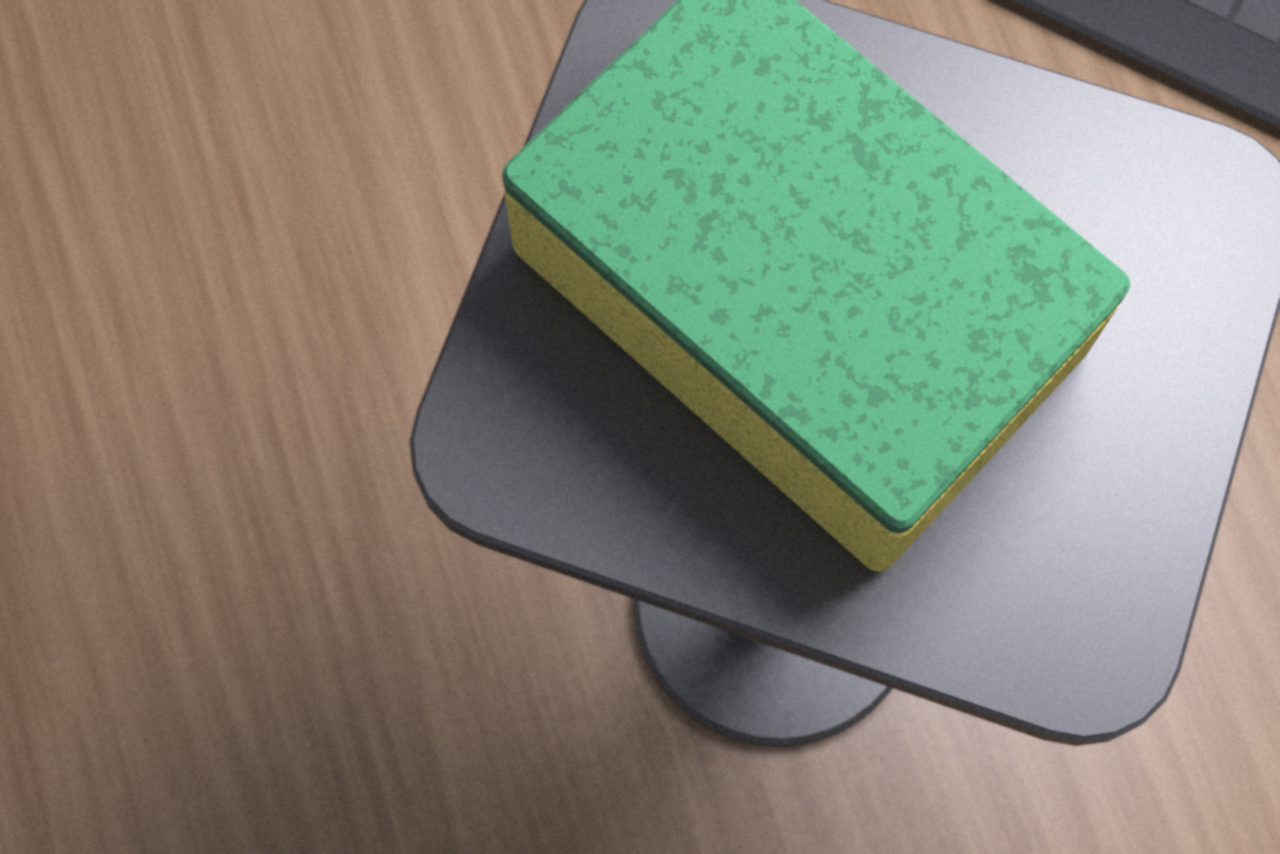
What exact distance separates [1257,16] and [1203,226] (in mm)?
330

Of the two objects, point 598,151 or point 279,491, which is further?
point 279,491

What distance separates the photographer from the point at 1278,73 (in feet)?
2.268

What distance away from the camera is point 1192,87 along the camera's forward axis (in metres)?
0.693

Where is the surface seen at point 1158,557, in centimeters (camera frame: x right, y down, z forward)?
(9.8, 2.5, 38.1)

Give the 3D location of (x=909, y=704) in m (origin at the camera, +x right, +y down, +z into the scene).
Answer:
(0.086, 0.088, 0.640)

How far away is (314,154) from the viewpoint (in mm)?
695

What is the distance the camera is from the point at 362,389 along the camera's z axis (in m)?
0.670

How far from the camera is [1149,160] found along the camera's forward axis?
1.327 feet

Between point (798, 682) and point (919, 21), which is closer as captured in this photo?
point (798, 682)

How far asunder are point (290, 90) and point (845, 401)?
401 mm

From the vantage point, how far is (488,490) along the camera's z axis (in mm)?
384

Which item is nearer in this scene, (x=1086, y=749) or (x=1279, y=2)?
(x=1086, y=749)

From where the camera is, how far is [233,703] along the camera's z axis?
25.17 inches

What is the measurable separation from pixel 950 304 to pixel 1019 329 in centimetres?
1.3

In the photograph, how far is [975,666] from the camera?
0.374 metres

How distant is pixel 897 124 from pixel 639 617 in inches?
11.83

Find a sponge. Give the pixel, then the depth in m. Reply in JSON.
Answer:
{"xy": [809, 262], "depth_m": 0.359}
